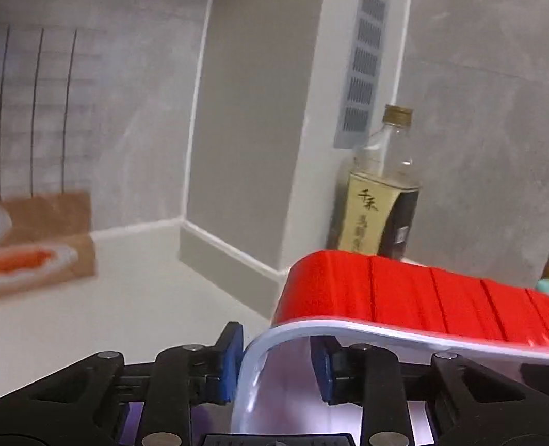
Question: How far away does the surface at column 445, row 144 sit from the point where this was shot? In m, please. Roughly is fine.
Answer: 0.48 m

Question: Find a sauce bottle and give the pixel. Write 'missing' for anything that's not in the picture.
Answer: column 382, row 200

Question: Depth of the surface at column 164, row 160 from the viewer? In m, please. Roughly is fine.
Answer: 0.51 m

